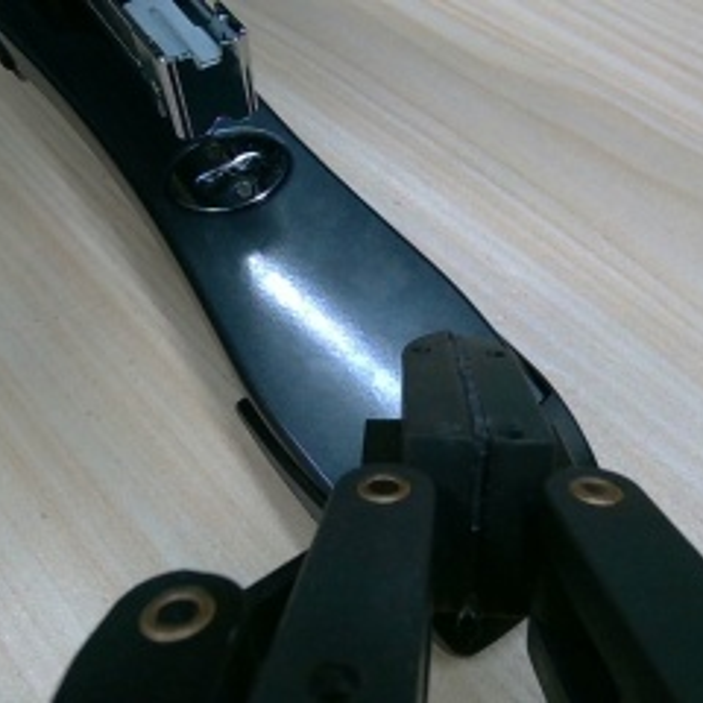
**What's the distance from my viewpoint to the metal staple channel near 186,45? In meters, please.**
0.121 meters

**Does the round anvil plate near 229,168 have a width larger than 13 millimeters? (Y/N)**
Y

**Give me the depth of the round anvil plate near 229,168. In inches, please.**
5.5 inches

